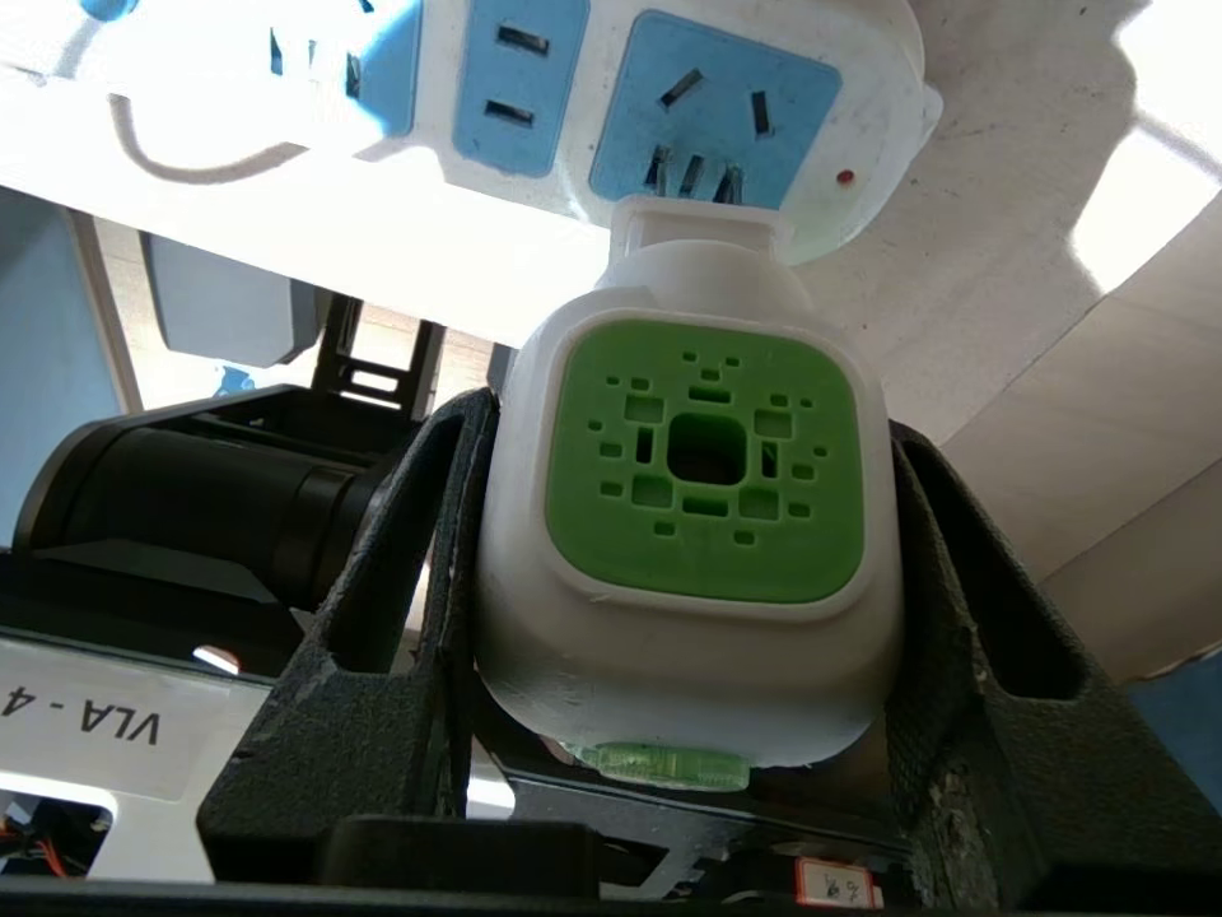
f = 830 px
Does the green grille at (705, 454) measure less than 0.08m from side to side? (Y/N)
Y
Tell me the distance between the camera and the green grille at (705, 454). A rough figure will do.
~0.11m
